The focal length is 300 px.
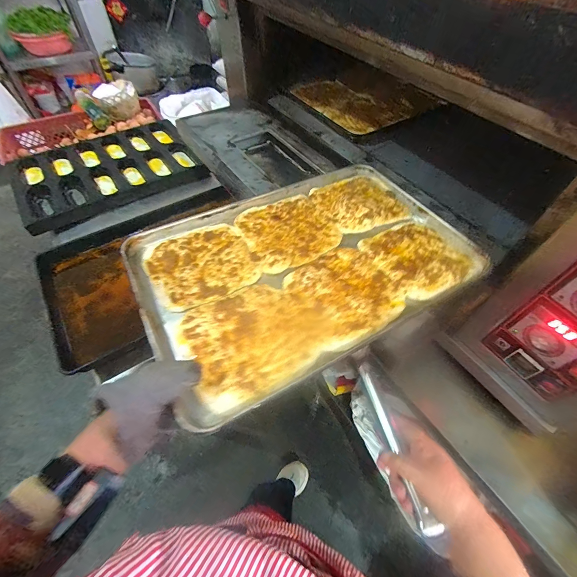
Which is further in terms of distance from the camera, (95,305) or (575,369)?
(95,305)

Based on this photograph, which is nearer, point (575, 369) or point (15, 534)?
point (15, 534)

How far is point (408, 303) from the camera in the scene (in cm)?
52.3

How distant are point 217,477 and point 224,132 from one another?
1.232m

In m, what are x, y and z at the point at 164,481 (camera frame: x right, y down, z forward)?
(-0.464, 0.721, 1.118)

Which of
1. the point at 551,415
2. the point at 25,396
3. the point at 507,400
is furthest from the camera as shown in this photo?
the point at 25,396

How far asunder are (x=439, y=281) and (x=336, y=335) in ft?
0.742

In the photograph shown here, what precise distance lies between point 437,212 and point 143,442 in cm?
70.3

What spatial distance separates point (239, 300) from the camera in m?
0.496

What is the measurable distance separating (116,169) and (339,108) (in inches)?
32.41

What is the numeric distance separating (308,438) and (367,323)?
0.897 meters

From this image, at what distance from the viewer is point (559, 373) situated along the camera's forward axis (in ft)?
1.685

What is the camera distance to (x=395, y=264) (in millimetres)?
570

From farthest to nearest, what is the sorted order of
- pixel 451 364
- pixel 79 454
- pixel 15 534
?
pixel 451 364 > pixel 79 454 > pixel 15 534

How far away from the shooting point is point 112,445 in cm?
37.4

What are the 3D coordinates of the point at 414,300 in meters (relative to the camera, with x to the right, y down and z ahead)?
(0.221, 0.021, 0.525)

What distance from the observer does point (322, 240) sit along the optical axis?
612mm

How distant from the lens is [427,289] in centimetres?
53.7

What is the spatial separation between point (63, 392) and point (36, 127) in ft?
3.933

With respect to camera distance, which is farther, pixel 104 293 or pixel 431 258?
pixel 104 293

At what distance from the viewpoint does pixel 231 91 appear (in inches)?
40.55

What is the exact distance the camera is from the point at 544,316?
491 millimetres

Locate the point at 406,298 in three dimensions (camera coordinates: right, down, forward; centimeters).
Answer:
(20.8, 1.7, 52.8)
